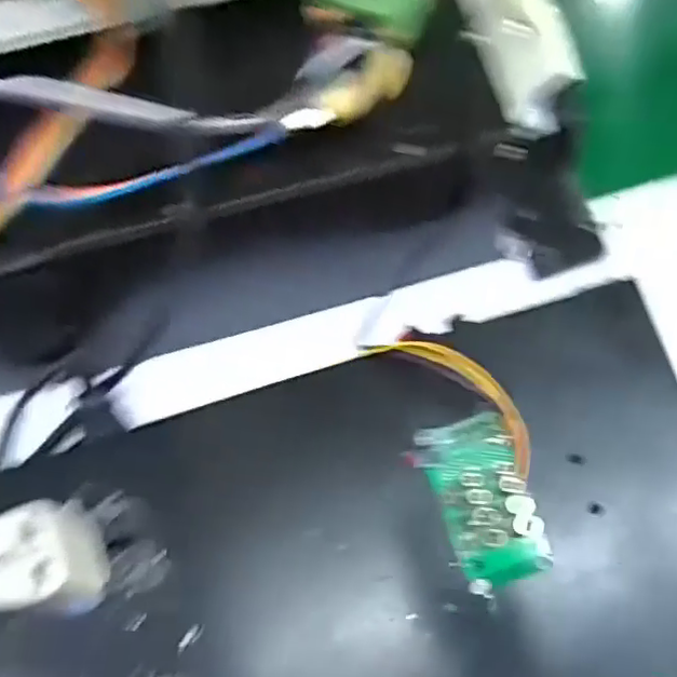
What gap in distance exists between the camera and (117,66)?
313mm

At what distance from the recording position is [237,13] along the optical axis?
0.328m

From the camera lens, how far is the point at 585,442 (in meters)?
0.300

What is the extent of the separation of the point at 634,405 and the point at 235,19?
24.5cm

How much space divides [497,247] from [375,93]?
0.120 metres

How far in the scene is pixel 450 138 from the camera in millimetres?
296

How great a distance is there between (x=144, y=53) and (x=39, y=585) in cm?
21.7

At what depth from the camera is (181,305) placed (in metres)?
0.380

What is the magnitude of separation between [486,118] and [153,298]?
190 mm

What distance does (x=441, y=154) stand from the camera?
0.295 m

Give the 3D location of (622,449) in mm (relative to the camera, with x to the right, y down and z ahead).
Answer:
(142, 54, 291)

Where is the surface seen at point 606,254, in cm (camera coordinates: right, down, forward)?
(16.5, -4.9, 38.3)

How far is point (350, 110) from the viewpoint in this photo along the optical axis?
291 millimetres

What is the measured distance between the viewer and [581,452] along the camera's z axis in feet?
0.980

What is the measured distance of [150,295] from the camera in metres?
0.371

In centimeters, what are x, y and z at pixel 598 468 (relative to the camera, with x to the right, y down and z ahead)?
(13.1, 6.4, 29.4)
